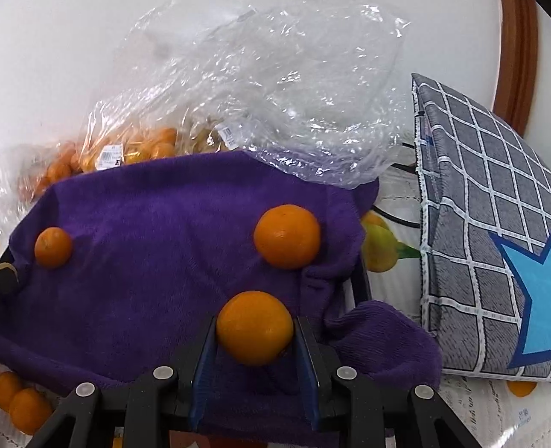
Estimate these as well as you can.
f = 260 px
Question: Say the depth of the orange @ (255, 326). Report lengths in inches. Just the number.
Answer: 3.9

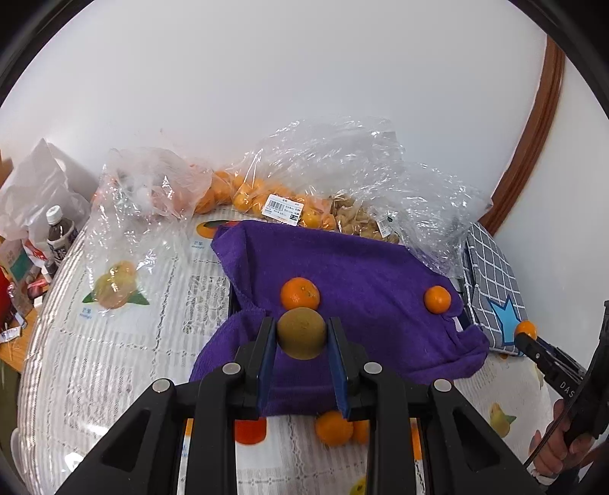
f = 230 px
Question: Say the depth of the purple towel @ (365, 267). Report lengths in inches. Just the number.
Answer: 13.3

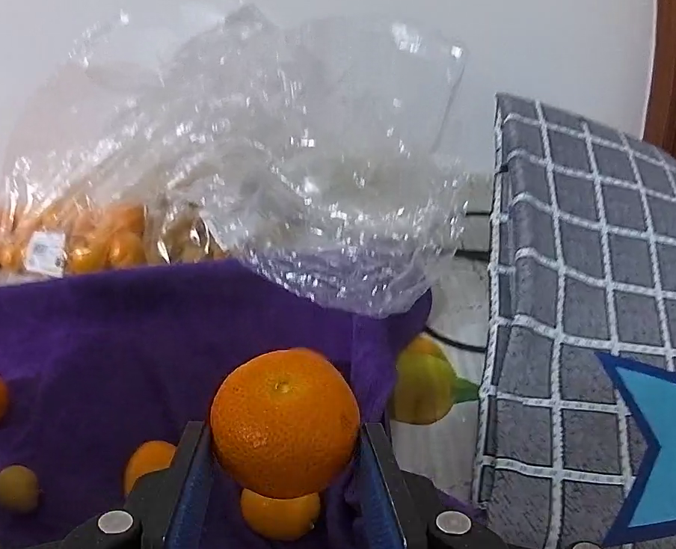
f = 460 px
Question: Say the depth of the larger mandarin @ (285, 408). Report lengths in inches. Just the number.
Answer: 4.1

